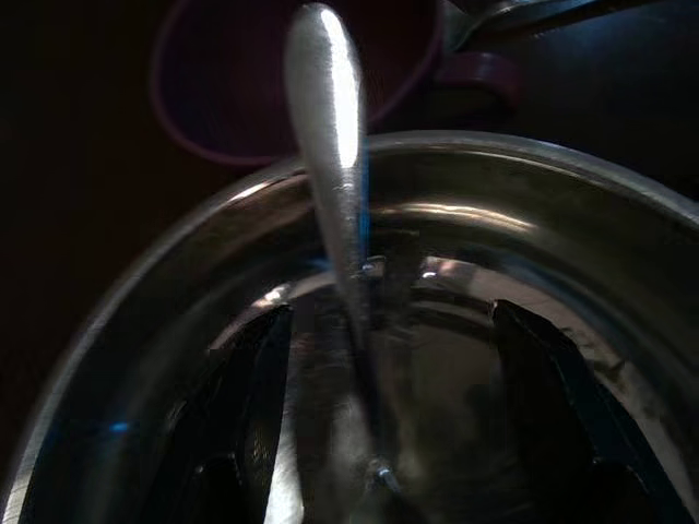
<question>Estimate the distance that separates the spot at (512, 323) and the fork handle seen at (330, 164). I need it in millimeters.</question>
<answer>Looks like 56 millimeters.</answer>
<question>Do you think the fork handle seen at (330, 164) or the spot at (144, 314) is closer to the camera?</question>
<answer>The fork handle seen at (330, 164), by the look of it.</answer>
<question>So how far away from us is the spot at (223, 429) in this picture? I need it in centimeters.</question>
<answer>Looks like 6.9 centimeters.</answer>
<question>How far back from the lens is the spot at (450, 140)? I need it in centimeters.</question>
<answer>Estimated at 10.6 centimeters.</answer>
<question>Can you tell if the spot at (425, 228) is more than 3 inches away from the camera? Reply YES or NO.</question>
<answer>YES</answer>
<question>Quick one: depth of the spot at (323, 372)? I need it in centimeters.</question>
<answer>That's 12.3 centimeters.</answer>
